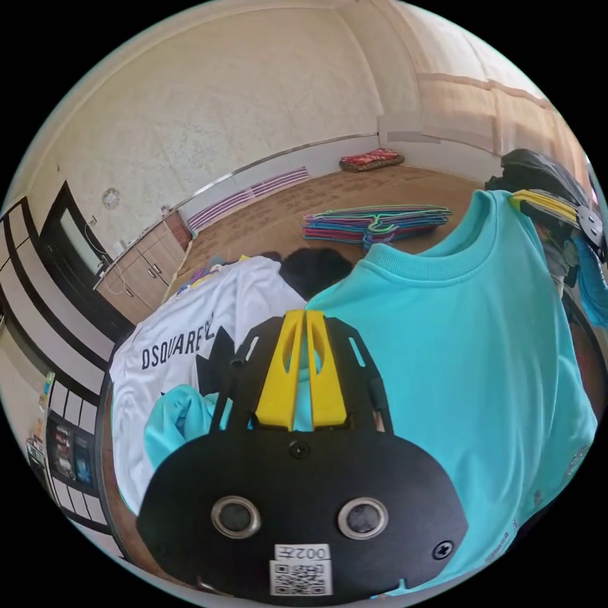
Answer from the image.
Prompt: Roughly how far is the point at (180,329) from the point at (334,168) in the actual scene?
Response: 243.0 centimeters

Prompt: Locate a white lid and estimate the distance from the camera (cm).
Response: White lid not found

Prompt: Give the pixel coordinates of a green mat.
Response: Not in the image

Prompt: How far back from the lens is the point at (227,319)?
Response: 39.7 centimeters

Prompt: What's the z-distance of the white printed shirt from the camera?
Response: 44.7 centimeters

